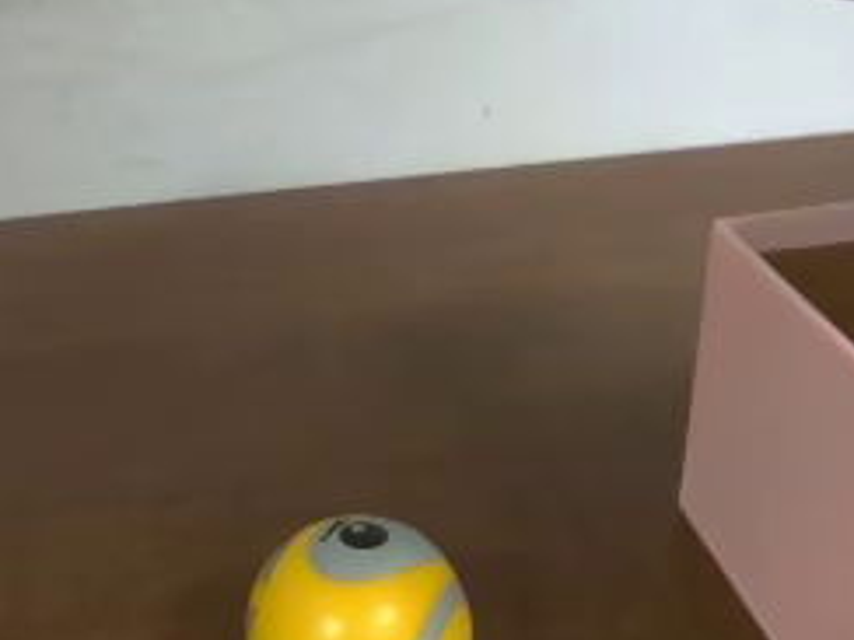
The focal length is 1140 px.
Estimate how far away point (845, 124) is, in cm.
62.6
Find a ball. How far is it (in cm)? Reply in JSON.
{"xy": [358, 613], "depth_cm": 27.0}
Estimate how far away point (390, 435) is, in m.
0.420
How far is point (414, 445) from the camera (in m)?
0.412
